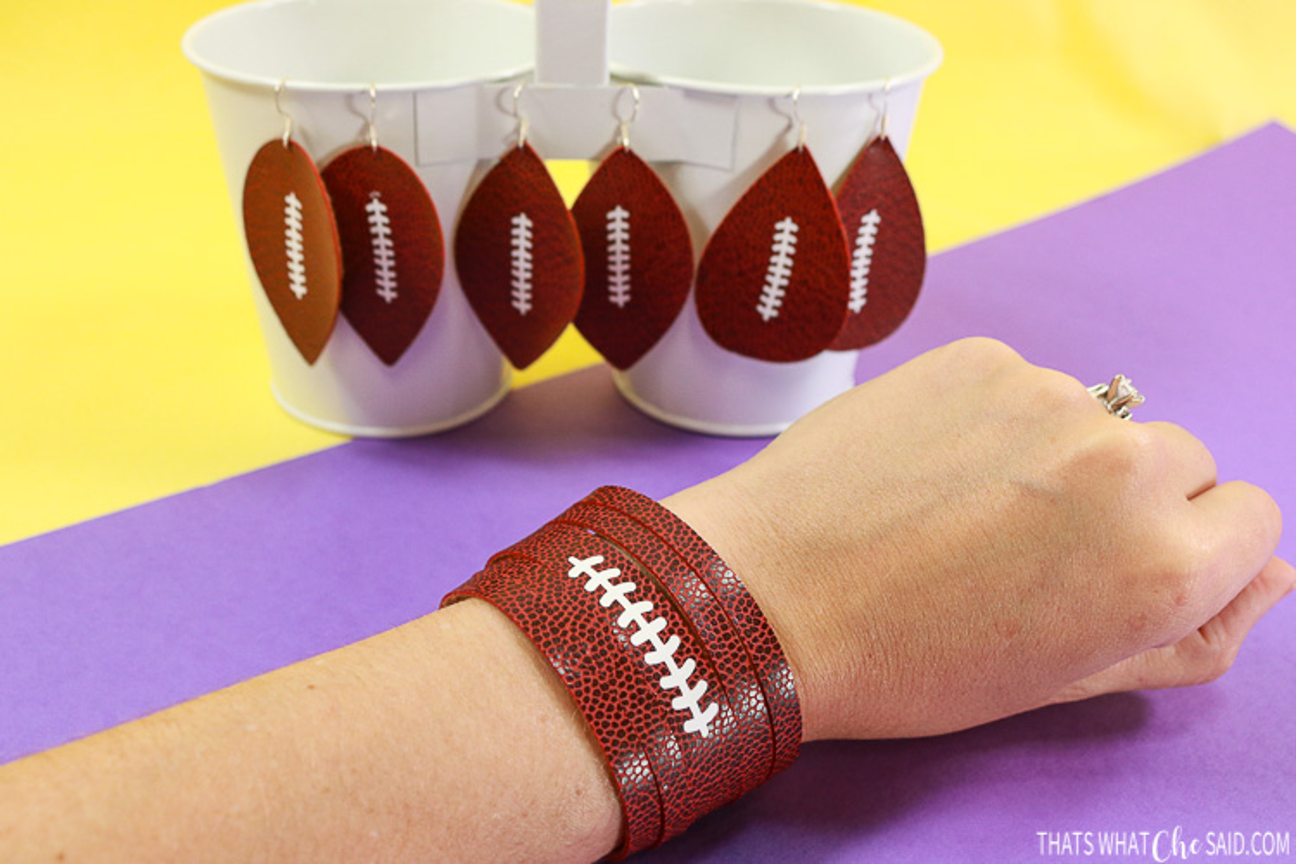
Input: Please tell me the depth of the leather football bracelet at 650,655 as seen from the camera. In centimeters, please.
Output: about 34.5 centimeters
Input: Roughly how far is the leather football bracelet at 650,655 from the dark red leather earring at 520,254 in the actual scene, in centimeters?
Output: about 17.2 centimeters
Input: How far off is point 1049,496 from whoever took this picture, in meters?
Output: about 0.370 meters
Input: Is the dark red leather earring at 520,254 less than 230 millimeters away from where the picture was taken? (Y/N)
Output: N
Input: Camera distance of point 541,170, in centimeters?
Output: about 47.1 centimeters
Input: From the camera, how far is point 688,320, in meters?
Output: about 0.507 meters
